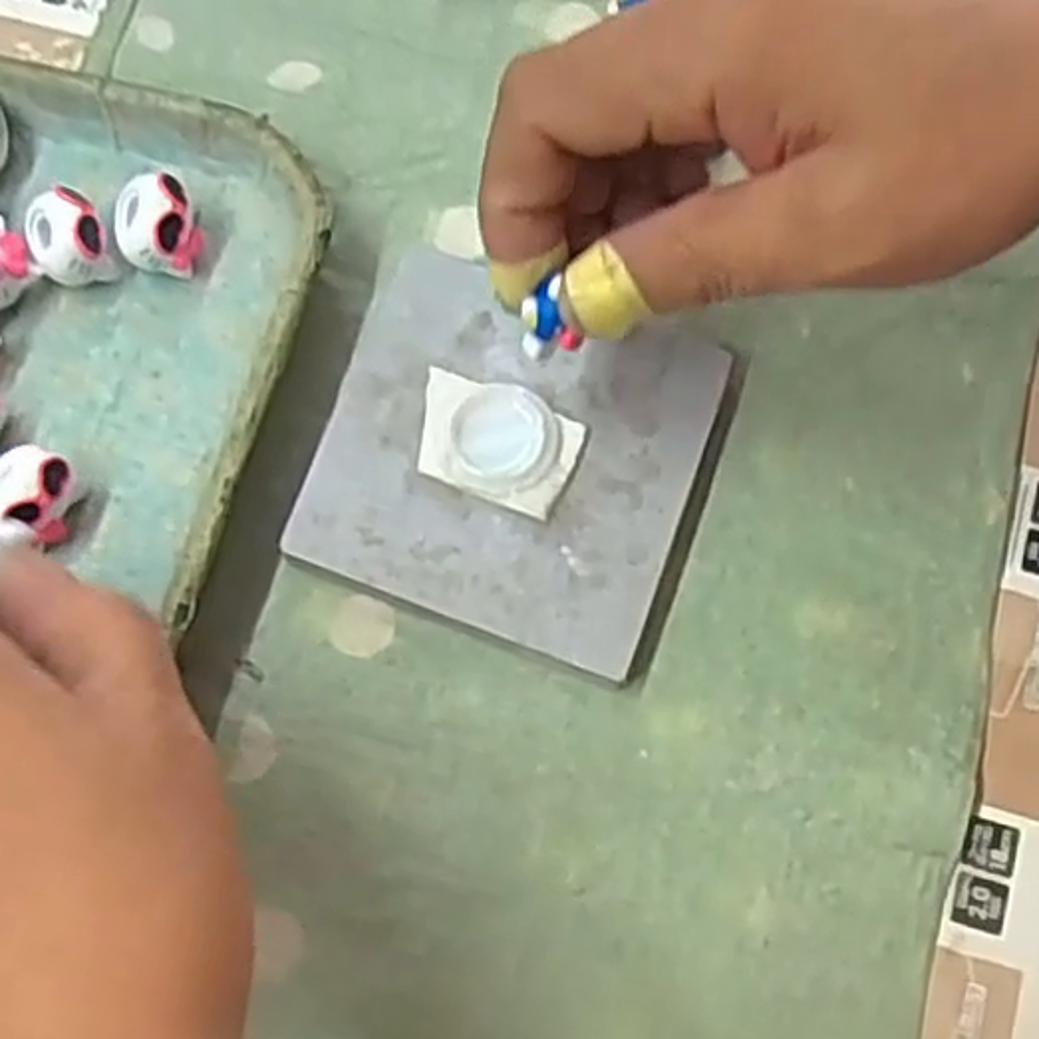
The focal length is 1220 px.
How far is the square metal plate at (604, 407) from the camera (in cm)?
33.0
